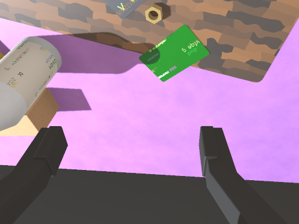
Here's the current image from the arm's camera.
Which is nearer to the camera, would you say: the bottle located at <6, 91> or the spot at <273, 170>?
I'd say the bottle located at <6, 91>.
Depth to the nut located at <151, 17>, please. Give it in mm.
323 millimeters, roughly.
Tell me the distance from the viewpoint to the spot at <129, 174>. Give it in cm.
Depth: 72.2 centimeters.
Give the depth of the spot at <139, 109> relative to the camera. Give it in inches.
Maybe 17.7 inches.
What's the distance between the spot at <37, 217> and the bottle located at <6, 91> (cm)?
approx 47.1 centimeters
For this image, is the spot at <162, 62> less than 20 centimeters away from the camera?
no
